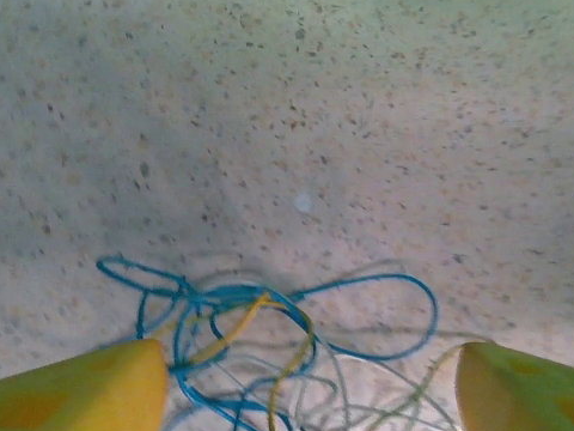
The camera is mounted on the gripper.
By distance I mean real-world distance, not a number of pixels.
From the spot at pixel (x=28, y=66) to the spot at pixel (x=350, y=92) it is 13 centimeters.
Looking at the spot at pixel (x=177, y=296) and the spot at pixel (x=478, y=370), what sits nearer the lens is the spot at pixel (x=478, y=370).
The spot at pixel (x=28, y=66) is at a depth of 18 centimeters.
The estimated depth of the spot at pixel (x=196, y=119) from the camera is 19 centimeters.
